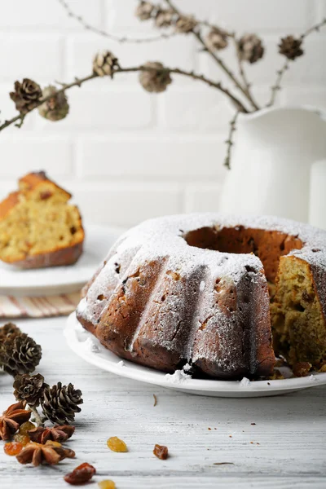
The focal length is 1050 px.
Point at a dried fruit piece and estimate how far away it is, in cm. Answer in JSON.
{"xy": [81, 474], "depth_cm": 48.1}
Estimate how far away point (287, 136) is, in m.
0.699
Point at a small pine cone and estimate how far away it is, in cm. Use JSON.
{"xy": [61, 403], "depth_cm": 53.3}
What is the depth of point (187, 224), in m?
0.627
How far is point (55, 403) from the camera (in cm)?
53.3
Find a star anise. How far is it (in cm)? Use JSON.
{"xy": [44, 453], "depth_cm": 49.9}
